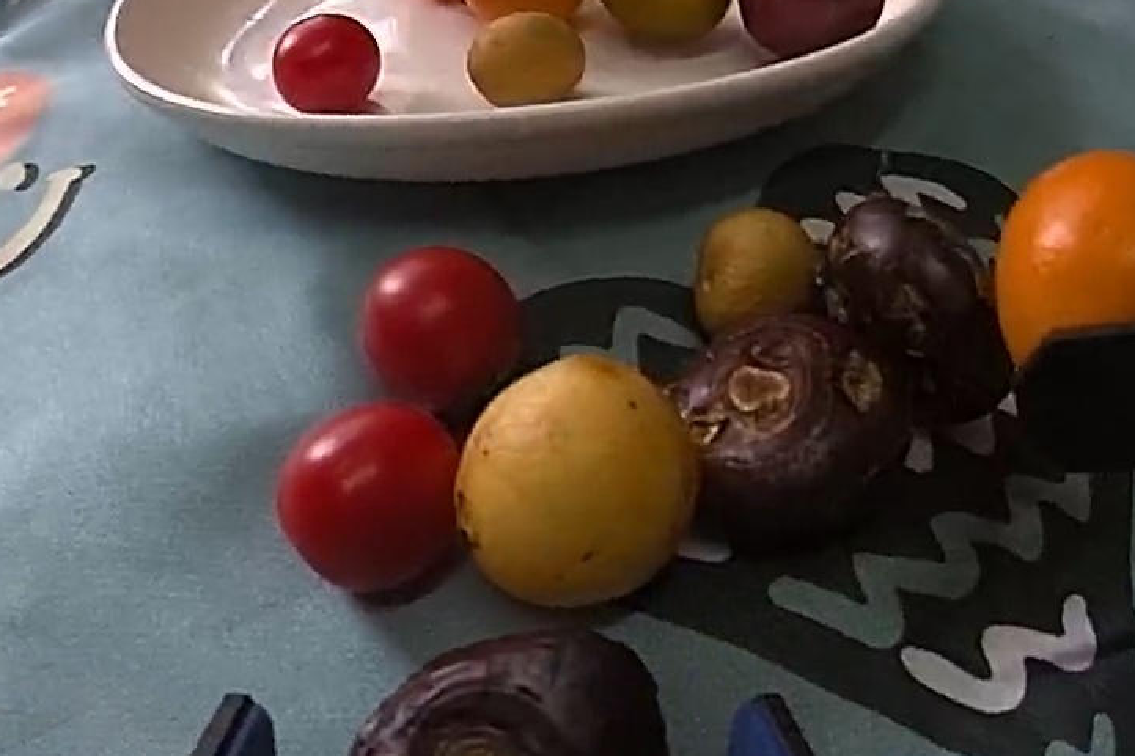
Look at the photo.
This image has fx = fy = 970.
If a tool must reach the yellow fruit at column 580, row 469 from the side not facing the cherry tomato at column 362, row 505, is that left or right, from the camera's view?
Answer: right
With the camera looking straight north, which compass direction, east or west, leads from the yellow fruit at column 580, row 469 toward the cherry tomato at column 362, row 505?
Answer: west
